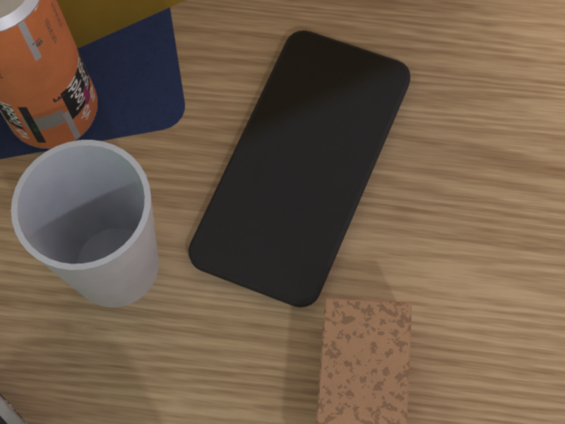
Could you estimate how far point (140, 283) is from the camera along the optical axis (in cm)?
63.3

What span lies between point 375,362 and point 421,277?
77mm

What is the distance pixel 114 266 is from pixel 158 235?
8.9cm

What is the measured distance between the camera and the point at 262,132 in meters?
0.679

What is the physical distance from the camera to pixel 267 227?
65.7 cm

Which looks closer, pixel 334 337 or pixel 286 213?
pixel 334 337

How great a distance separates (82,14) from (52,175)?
12.7 cm

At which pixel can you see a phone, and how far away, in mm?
(300,168), 669 mm

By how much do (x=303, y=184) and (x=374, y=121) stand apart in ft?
0.181

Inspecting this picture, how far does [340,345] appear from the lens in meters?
0.593

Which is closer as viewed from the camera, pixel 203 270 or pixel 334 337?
pixel 334 337

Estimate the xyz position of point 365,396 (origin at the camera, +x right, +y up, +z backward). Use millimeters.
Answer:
(40, -89, -582)

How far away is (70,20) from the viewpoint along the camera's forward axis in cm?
69.0

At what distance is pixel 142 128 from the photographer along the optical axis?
69.3cm

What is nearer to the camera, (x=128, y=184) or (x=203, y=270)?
(x=128, y=184)

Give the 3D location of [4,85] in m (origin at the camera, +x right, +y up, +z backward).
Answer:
(-0.142, 0.065, -0.619)

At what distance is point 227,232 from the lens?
657mm

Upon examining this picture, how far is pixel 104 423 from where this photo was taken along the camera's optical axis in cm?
62.9
